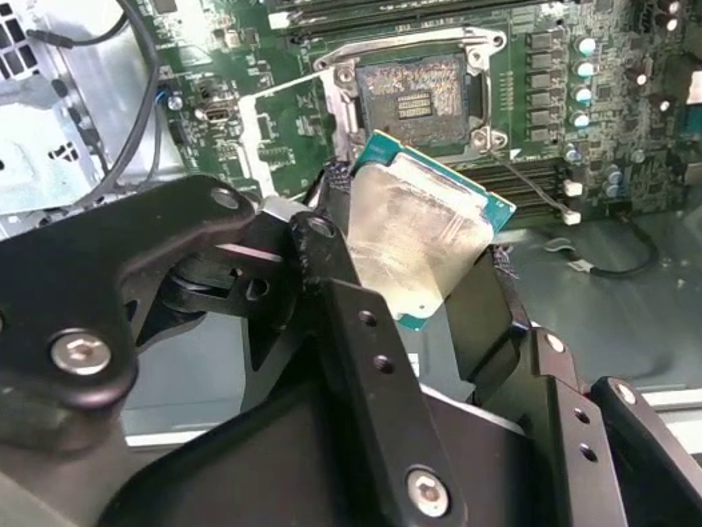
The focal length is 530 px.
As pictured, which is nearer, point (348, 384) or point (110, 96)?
point (348, 384)

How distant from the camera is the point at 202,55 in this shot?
289 millimetres

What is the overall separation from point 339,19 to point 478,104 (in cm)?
8.8

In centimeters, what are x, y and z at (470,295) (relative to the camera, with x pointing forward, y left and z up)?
(14.5, -3.3, -0.9)

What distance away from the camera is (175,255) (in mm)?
89

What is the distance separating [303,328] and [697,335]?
0.758 ft

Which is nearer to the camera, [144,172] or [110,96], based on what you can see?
[110,96]

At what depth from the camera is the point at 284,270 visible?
0.109 m

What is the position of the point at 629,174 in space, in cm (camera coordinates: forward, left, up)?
(31.3, -16.9, 5.4)

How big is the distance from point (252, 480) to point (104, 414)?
1.8 cm

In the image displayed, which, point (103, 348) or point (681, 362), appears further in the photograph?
point (681, 362)

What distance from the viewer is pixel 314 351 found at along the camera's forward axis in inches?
3.47

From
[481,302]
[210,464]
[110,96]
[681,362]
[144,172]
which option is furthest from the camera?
[144,172]

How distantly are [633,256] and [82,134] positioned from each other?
1.109 feet

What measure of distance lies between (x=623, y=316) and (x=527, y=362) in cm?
18.7

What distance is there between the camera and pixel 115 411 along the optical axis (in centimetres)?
6.3

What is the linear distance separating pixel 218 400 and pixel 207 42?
18.7 centimetres

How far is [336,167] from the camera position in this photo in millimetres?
139

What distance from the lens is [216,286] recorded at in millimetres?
105

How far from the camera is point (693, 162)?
0.284 m

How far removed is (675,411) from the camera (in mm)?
215

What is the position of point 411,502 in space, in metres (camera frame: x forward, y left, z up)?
(0.059, -0.007, -0.027)

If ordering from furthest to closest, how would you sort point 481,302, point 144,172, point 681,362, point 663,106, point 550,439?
point 144,172 → point 663,106 → point 681,362 → point 481,302 → point 550,439
